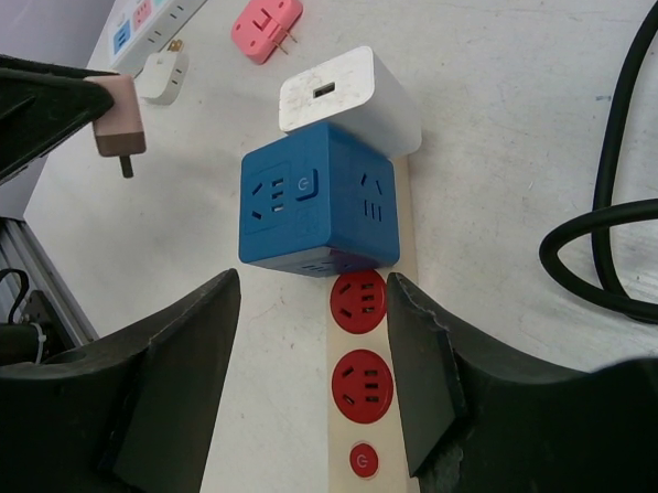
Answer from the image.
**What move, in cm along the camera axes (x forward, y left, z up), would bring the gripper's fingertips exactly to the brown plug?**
(9.7, 11.4, 7.3)

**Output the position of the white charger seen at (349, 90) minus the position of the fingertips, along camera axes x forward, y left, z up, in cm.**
(4.8, -1.6, 8.2)

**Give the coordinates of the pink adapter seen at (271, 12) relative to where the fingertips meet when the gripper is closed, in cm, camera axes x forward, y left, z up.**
(22.0, 4.4, 20.8)

